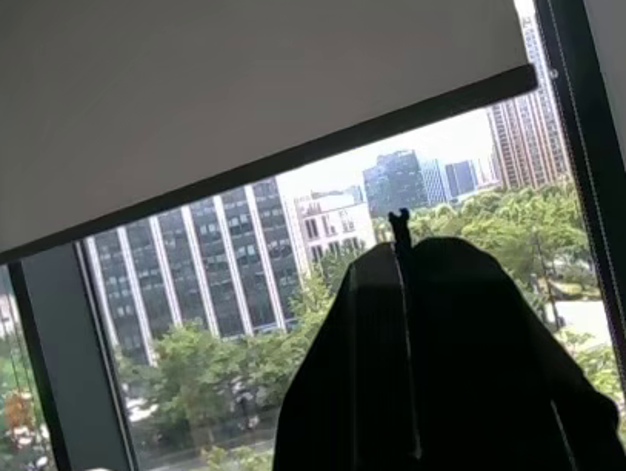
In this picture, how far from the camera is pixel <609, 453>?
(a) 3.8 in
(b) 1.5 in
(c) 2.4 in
c
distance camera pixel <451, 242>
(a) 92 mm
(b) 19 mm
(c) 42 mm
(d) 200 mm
a
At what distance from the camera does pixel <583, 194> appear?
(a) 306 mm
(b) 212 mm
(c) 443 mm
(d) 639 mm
d
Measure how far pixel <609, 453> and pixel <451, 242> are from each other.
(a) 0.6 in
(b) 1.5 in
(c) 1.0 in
b
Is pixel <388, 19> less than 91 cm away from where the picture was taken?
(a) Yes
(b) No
a
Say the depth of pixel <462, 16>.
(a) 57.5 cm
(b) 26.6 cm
a
